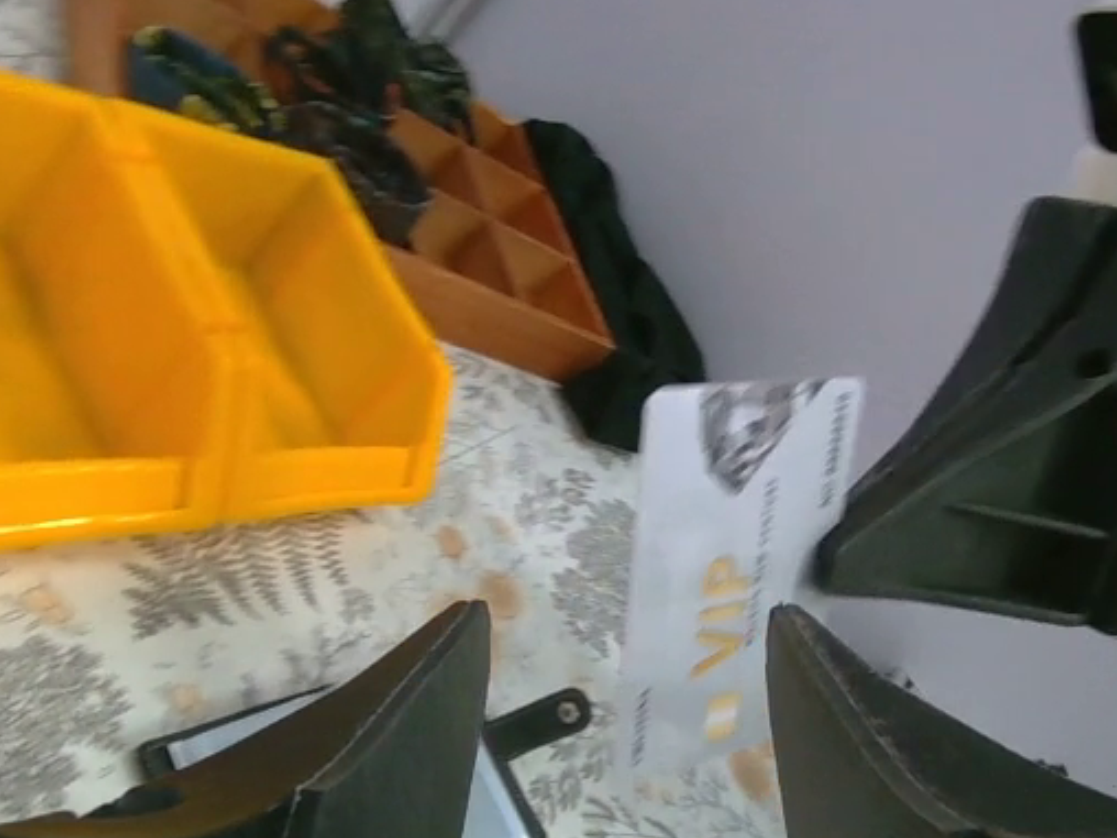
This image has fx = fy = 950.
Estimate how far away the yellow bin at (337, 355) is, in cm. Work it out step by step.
True span ≈ 18.2 cm
Edges: (252, 142), (354, 504)
Span in the image = √((354 − 252)² + (504 − 142)²) = 376 px
Distance from the camera = focal length × true span / span in the image = 950 × 18.2 / 376 = 46.0 cm
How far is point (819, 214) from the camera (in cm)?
79.6
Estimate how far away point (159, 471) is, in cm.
34.8
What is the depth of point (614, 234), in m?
0.809
